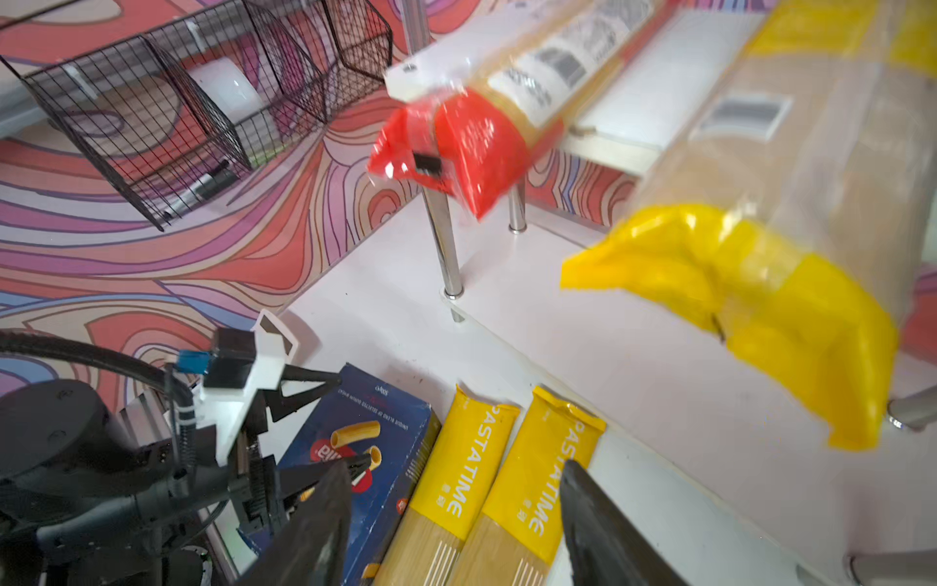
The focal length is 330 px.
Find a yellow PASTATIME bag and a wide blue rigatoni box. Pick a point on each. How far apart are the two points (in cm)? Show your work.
Yellow PASTATIME bag: pixel (457, 479), depth ≈ 38.0 cm
Wide blue rigatoni box: pixel (369, 418), depth ≈ 39.5 cm
Offset across the image ≈ 12.2 cm
Depth offset = 39.5 - 38.0 = 1.5 cm
Total distance = sqrt(offset across the image^2 + depth offset^2) = sqrt(12.2^2 + 1.5^2) = 12.3 cm
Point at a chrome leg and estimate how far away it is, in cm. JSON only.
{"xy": [515, 222], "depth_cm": 54.0}
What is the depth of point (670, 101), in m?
0.189
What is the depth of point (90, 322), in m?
0.467
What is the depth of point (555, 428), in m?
0.399
